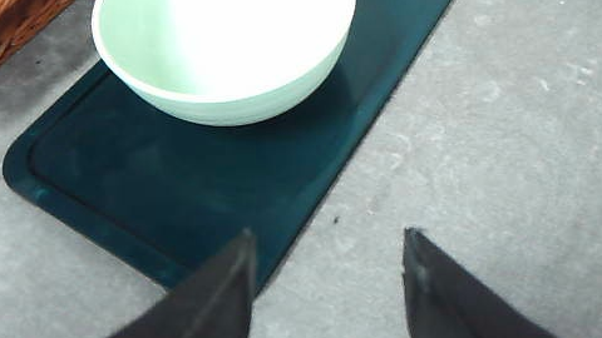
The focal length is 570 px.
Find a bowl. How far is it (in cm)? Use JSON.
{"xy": [222, 20], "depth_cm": 33.9}
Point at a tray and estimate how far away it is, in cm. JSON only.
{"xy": [158, 187], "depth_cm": 29.6}
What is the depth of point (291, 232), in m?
0.28
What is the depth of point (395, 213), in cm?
28.6
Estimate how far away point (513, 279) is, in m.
0.27
